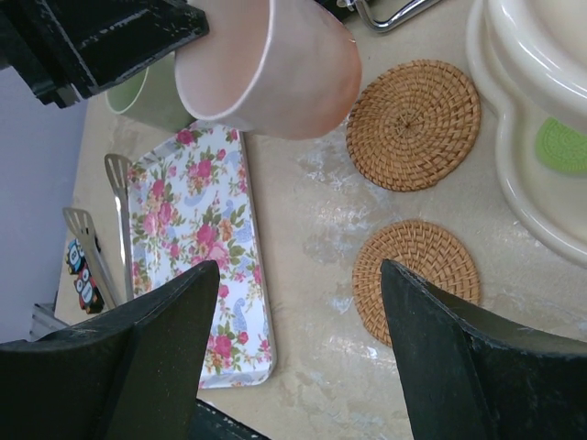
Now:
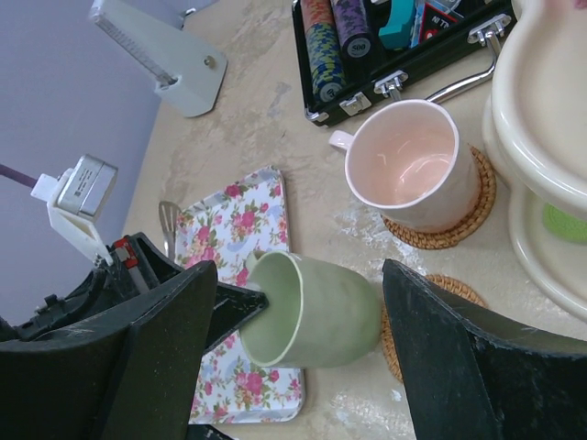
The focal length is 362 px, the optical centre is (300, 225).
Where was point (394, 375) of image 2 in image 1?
[370, 332]
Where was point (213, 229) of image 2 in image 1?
[168, 182]
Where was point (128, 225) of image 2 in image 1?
[78, 184]
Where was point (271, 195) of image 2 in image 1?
[228, 140]
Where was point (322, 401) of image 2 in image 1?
[294, 362]
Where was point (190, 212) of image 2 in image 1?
[141, 164]
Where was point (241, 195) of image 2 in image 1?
[195, 142]
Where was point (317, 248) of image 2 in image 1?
[281, 197]
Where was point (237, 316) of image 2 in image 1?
hidden
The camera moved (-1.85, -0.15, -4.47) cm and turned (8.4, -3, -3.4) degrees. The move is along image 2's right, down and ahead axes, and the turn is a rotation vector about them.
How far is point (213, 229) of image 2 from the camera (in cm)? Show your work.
Match in image 1: (168, 182)
Lens distortion: small
Corrected for the turn = (168, 182) rotated by (-8.4, 3, 3.4) degrees = (191, 229)
Parallax in x = 191 - 213 = -22 px
Pixels from centre = 191 - 300 = -109 px
Depth = (focal length · move right - pixels from centre · move ahead) / parallax = (362 · (-1.85) - (-109) · (-4.47)) / (-22) = (-669.7 - 487.23) / (-22) = -1156.93 / (-22) = 52.6 cm
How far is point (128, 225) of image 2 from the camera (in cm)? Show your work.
Match in image 1: (78, 184)
Lens distortion: small
Corrected for the turn = (78, 184) rotated by (-8.4, 3, 3.4) degrees = (106, 226)
Parallax in x = 106 - 128 = -22 px
Pixels from centre = 106 - 300 = -194 px
Depth = (focal length · move right - pixels from centre · move ahead) / parallax = (362 · (-1.85) - (-194) · (-4.47)) / (-22) = (-669.7 - 867.18) / (-22) = -1536.88 / (-22) = 69.9 cm
